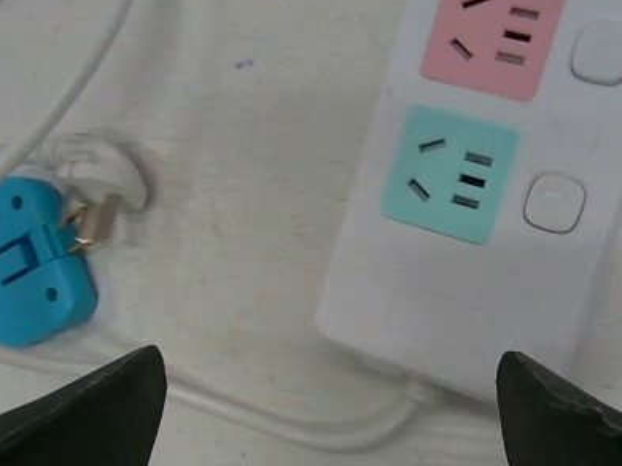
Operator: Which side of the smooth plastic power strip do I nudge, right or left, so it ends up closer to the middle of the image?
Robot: right
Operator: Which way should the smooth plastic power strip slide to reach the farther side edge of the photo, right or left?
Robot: left
